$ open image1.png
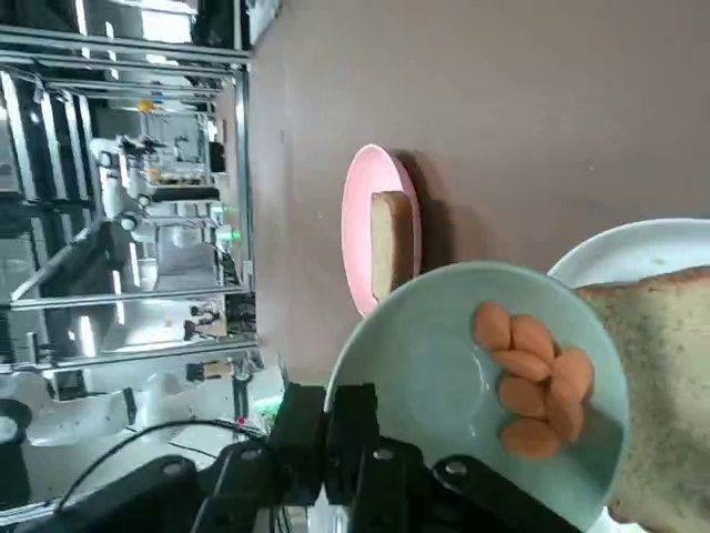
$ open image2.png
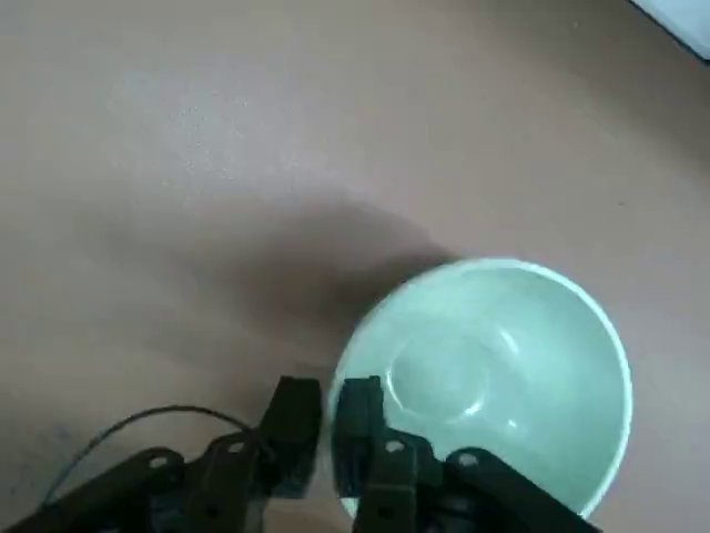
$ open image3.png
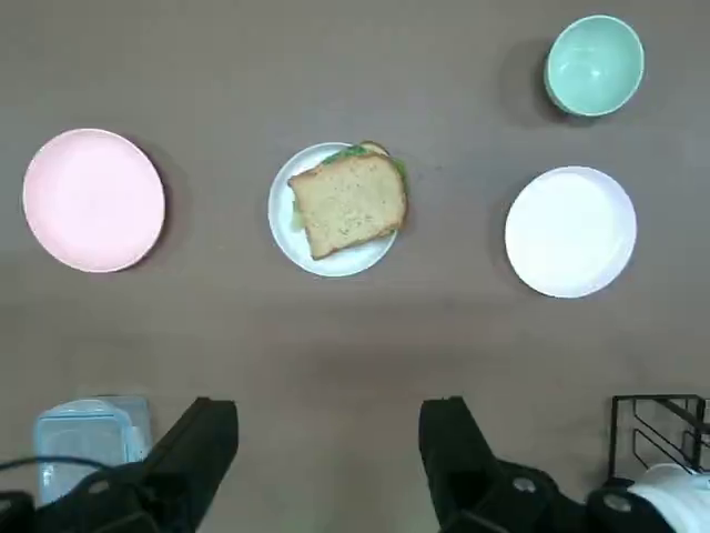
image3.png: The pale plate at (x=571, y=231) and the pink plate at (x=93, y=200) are 69.0 centimeters apart.
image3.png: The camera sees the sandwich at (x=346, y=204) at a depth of 54.1 centimeters.
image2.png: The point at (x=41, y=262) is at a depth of 18.1 centimeters.
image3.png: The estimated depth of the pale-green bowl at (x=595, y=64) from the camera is 57.2 centimeters.
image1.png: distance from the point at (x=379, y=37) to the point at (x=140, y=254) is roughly 421.3 centimeters
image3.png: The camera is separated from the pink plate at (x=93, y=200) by 61.5 centimeters.
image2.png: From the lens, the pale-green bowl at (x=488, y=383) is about 19.3 centimeters away.
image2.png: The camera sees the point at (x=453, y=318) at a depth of 18.9 centimeters.
